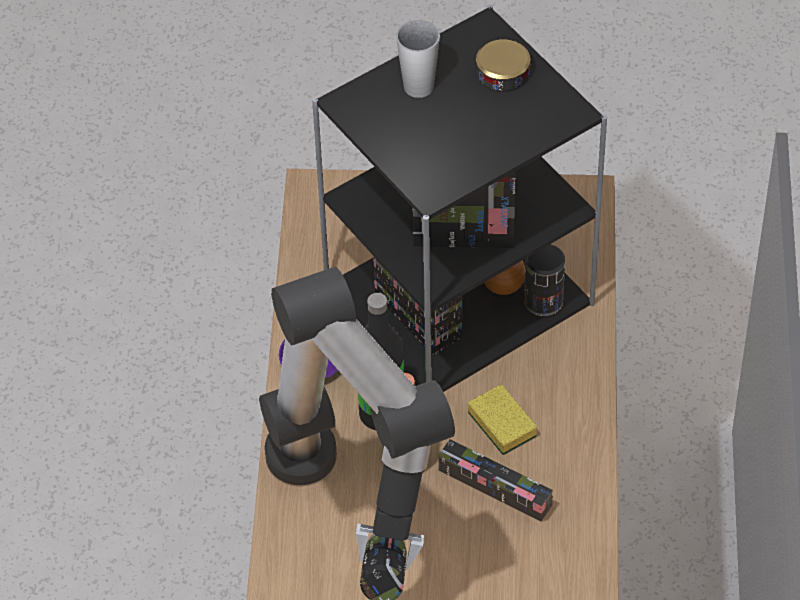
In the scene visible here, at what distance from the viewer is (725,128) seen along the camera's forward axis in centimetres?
562.7

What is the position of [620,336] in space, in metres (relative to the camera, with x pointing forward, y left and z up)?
(5.280, -0.458, -0.076)

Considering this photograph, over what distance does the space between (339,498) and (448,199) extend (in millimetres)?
556

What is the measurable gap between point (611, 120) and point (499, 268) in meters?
1.645

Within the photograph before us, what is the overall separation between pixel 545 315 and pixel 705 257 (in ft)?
3.892

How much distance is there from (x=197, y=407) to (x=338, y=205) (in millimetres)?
1142

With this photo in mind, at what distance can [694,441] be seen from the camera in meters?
5.114

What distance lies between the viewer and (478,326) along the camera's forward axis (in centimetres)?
429.1

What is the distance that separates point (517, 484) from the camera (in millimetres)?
4050

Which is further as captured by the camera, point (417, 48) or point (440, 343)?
point (440, 343)

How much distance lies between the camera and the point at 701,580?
4915 mm

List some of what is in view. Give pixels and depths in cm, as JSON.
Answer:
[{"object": "can", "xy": [503, 65], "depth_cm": 397.6}, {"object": "jar", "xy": [383, 568], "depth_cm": 372.8}]

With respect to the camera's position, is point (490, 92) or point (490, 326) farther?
point (490, 326)

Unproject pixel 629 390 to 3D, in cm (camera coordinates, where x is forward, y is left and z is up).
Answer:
(519.5, -46.9, -18.5)

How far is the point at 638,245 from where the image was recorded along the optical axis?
213.68 inches

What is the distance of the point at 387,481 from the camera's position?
3.716 m

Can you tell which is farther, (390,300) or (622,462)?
(622,462)

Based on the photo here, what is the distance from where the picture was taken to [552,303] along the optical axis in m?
4.273
